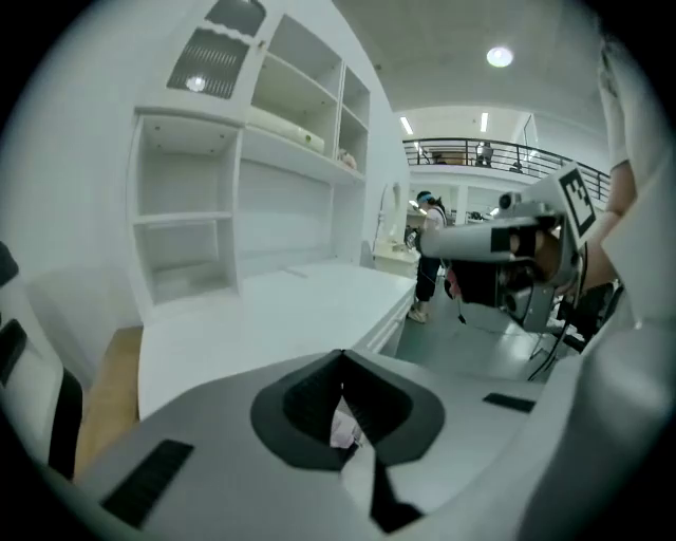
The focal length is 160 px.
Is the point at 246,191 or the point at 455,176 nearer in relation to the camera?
the point at 246,191

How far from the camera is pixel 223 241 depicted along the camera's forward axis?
0.452m

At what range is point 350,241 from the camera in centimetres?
97.5

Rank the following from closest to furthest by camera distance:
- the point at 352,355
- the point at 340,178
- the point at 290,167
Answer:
the point at 352,355 < the point at 290,167 < the point at 340,178

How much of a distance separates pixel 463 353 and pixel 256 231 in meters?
2.097

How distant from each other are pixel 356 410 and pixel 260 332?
0.986 ft

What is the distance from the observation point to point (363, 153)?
766 mm

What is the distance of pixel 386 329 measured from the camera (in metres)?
0.483

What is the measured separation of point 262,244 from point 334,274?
0.367 metres

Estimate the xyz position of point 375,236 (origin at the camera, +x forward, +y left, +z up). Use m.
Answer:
(1.613, -0.378, 0.359)

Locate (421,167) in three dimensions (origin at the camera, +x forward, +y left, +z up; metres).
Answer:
(3.493, -2.179, 2.720)

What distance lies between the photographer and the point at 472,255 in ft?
0.332

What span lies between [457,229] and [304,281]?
0.588 m

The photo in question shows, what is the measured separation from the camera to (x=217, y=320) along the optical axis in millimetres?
324

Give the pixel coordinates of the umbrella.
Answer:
[345,428]

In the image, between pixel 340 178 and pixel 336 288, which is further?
pixel 340 178

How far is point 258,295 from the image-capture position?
1.583 ft

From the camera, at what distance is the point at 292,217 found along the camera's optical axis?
0.787m
